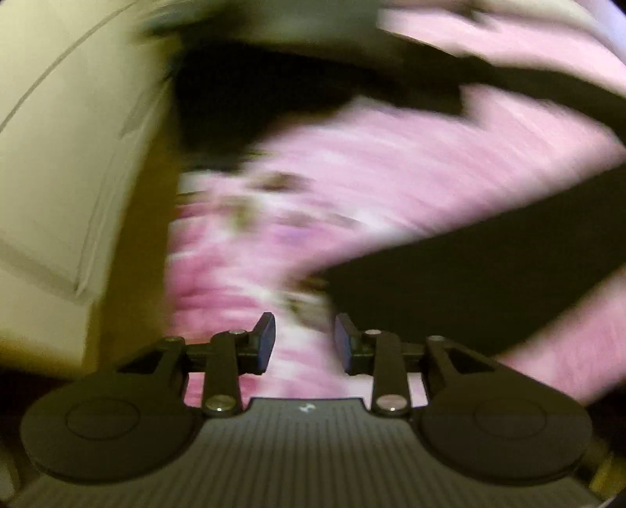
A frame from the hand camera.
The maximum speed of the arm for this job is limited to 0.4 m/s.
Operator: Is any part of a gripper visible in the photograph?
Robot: Yes, a dark gripper is visible along the lower edge of the photograph.
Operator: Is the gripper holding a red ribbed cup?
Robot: No, it is not.
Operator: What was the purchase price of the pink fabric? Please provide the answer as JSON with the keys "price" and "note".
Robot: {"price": null, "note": "The purchase price cannot be determined from the photograph."}
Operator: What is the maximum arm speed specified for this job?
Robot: The maximum arm speed specified for this job is 0.4 m/s.
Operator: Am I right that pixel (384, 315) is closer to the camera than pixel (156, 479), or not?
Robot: No
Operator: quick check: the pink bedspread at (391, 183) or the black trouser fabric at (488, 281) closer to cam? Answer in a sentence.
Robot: The black trouser fabric is nearer the lens.
